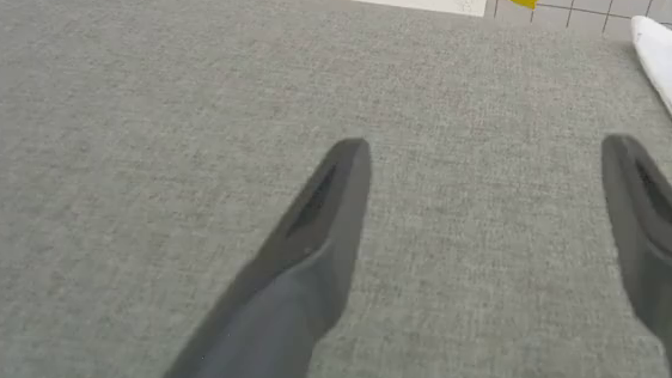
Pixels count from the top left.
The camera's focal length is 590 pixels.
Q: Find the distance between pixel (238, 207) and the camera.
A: about 0.158m
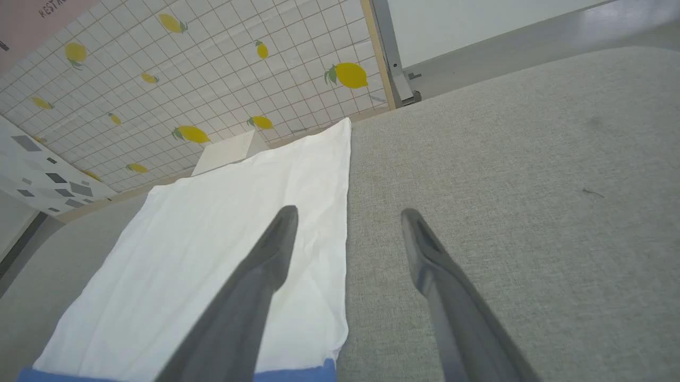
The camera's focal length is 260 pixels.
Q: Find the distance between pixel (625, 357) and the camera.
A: about 0.118m
